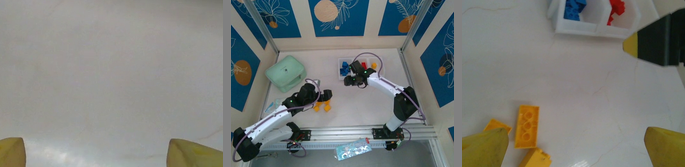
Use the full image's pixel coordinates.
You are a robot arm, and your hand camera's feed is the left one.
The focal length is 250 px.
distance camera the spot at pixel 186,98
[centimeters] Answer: 20.2 cm
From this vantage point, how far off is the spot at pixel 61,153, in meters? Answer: 0.230 m
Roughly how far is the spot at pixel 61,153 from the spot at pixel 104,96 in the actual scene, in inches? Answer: 2.6 in
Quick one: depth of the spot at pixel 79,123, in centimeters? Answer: 22.3 cm
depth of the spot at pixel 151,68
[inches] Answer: 8.1 in
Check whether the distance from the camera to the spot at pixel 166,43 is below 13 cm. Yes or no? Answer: no
